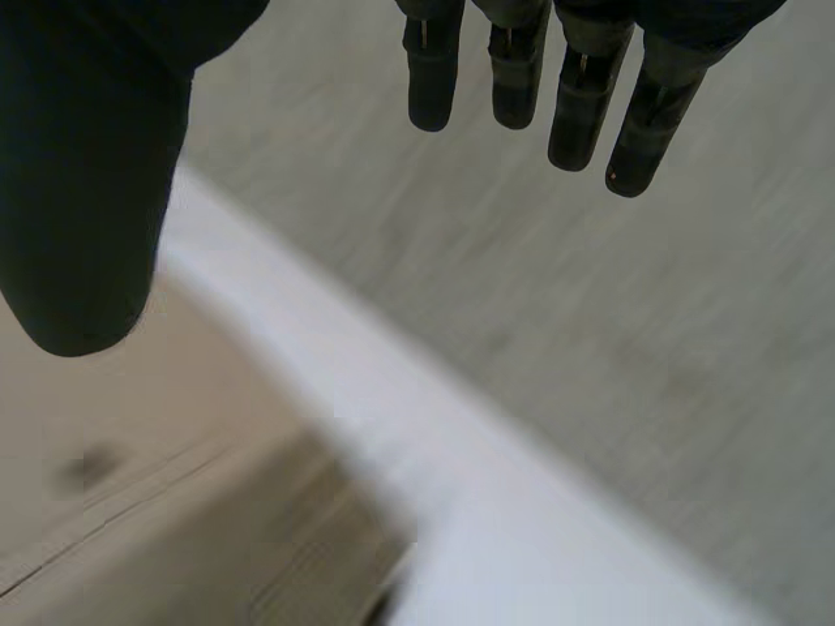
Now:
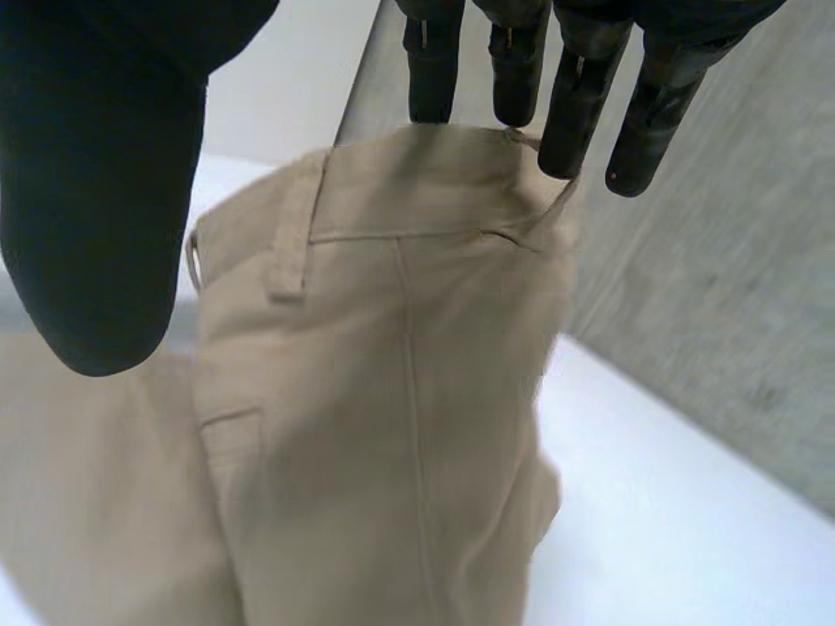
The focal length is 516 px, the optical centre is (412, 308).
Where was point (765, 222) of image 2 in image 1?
[504, 181]
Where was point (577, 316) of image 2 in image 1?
[341, 263]
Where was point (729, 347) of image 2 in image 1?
[471, 296]
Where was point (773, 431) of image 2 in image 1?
[500, 371]
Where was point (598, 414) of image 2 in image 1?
[346, 356]
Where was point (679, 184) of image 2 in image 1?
[437, 138]
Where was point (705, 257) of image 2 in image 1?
[455, 211]
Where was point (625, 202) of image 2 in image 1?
[390, 151]
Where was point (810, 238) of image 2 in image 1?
[537, 199]
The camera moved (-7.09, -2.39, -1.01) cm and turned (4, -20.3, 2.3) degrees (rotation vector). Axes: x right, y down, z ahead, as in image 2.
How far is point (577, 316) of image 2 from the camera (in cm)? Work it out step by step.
Match in image 1: (341, 263)
Lens distortion: small
With the camera's turn undone = (341, 263) rotated by (-4, 20.3, -2.3) degrees = (525, 298)
Shift in x = 525 - 577 = -52 px
Pixels from centre = 525 - 412 = 113 px
Depth = (focal length × move right - pixels from centre × move ahead) / shift = (516 × (-7.09) - 113 × (-1.01)) / (-52) = (-3658.44 - (-114.13)) / (-52) = -3544.31 / (-52) = 68.2 cm
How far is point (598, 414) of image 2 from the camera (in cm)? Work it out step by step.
Match in image 1: (346, 356)
Lens distortion: small
With the camera's turn undone = (346, 356) rotated by (-4, 20.3, -2.3) degrees = (534, 393)
Shift in x = 534 - 598 = -64 px
Pixels from centre = 534 - 412 = 122 px
Depth = (focal length × move right - pixels from centre × move ahead) / shift = (516 × (-7.09) - 122 × (-1.01)) / (-64) = (-3658.44 - (-123.22)) / (-64) = -3535.22 / (-64) = 55.2 cm
